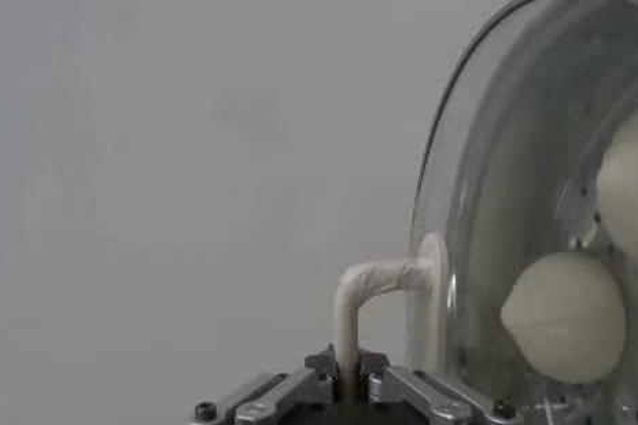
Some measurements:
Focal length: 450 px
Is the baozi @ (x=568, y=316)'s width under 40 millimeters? nope
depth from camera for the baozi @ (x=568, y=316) 253 millimeters
